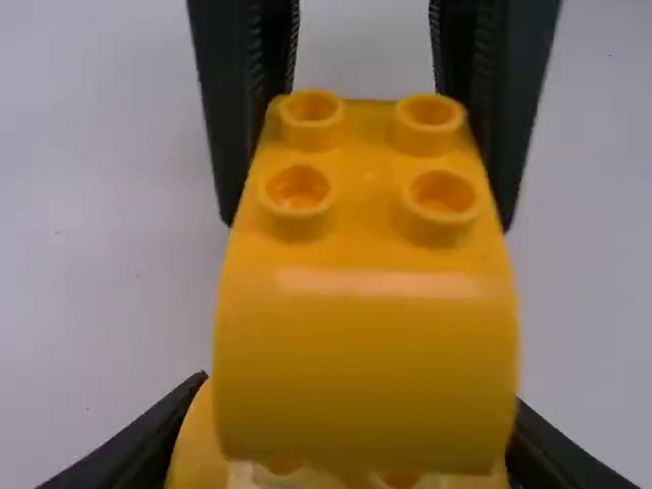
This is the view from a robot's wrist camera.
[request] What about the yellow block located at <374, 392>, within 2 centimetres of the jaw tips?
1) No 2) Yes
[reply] 1
